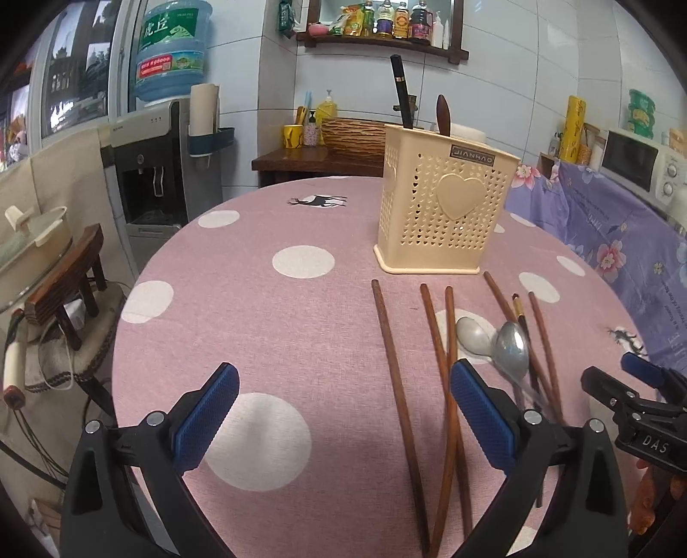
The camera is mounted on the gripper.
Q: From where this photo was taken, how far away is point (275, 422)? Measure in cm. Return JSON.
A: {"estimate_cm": 15}
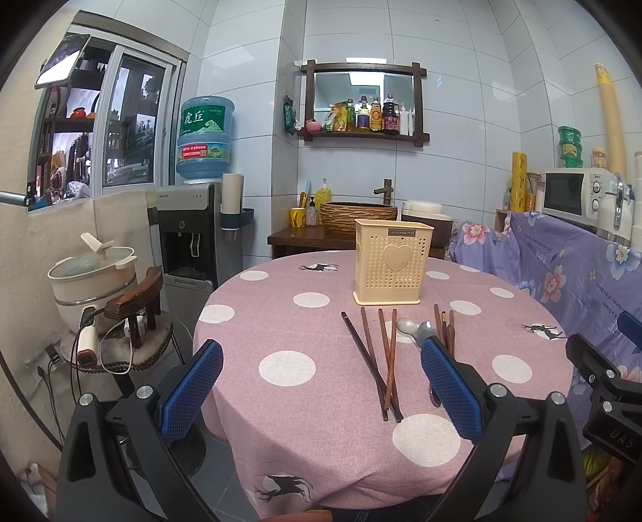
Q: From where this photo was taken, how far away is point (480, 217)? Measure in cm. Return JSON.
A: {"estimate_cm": 130}
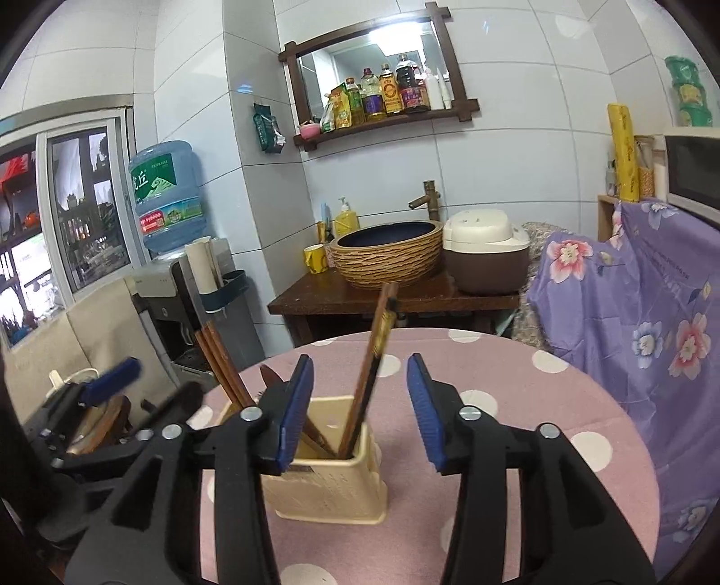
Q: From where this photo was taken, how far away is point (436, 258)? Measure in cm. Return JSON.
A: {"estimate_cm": 82}
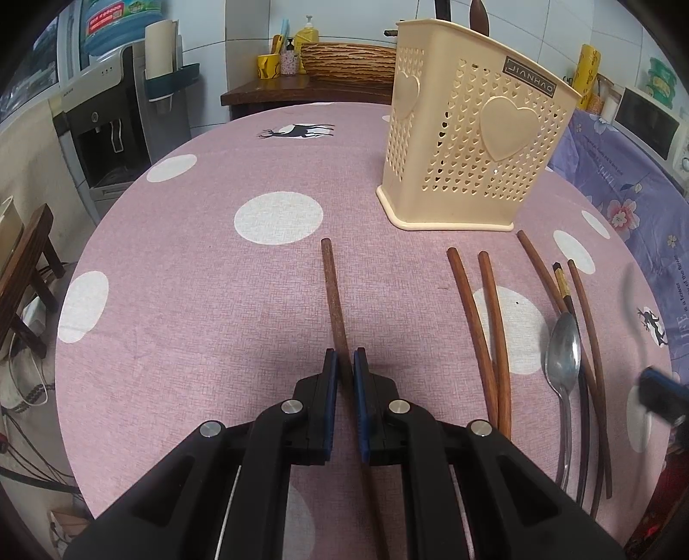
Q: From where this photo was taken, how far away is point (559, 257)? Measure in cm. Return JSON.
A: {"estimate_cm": 21}
